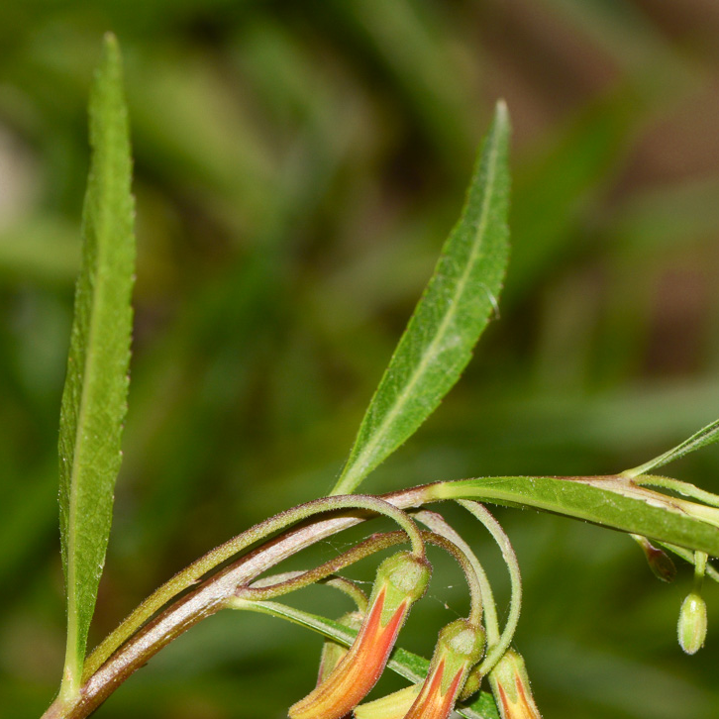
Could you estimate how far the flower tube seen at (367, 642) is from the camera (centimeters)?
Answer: About 17.0 cm.
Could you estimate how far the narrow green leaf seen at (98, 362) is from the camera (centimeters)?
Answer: About 16.2 cm.
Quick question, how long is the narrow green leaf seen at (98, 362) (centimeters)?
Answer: Somewhere around 6.5 cm.
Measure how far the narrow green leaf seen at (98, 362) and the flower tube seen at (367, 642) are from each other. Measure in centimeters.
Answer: approx 4.0 cm
